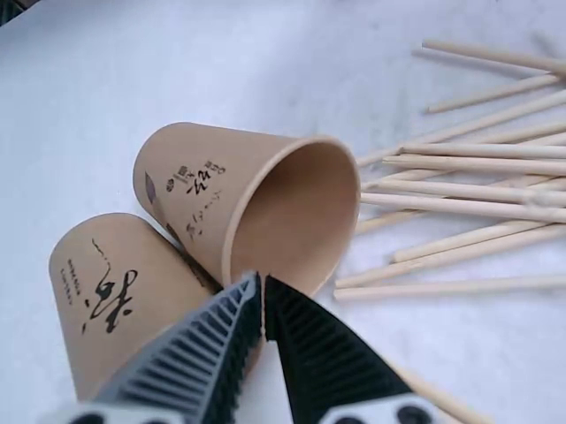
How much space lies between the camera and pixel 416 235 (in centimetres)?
18.4

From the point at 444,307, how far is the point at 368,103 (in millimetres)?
114

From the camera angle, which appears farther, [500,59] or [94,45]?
[94,45]

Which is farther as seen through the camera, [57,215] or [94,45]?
[94,45]

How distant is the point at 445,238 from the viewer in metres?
0.178

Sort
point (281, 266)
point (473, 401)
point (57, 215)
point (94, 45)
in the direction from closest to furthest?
point (473, 401), point (281, 266), point (57, 215), point (94, 45)

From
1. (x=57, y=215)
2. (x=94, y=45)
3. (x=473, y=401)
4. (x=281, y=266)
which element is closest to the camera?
(x=473, y=401)

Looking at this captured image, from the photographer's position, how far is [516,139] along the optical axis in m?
0.184

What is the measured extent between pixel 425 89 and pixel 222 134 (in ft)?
0.387

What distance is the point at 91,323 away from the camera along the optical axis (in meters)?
0.140

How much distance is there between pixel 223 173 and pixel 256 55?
0.157 metres

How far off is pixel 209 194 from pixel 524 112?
15.4 centimetres

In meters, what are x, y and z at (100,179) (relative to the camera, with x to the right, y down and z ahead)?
(-0.123, -0.022, 0.271)

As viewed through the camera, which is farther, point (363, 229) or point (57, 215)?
point (57, 215)

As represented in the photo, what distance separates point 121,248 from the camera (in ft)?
0.527

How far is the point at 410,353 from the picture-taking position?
0.548 feet

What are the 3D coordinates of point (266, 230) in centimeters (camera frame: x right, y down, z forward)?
(-0.8, 0.9, 19.8)

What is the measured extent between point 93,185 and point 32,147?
84mm

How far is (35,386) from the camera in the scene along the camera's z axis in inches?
8.86

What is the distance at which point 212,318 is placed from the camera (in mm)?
102

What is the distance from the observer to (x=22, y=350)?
0.782ft

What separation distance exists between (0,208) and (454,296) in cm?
31.3

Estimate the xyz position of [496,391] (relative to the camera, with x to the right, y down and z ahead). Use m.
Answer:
(0.081, 0.068, 0.152)
